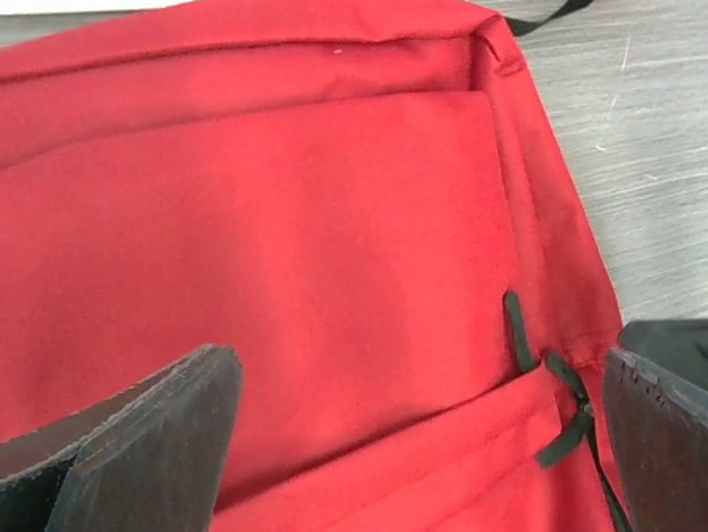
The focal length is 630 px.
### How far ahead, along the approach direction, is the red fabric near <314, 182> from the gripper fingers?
123 millimetres

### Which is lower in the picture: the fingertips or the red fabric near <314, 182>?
The fingertips

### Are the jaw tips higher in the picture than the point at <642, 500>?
Yes

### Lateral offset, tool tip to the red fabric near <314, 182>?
Left by 47 millimetres

